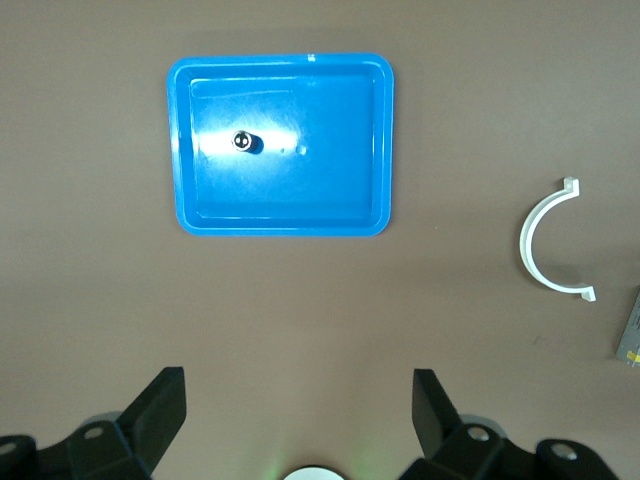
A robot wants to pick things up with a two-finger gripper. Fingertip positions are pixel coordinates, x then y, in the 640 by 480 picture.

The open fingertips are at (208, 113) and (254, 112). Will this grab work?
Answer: No

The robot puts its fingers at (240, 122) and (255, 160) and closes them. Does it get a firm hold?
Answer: Yes

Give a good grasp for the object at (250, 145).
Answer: [[243, 157], [249, 125]]

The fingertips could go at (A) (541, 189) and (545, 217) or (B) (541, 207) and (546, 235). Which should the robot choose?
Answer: A

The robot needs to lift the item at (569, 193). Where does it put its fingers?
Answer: [[512, 256], [533, 250]]

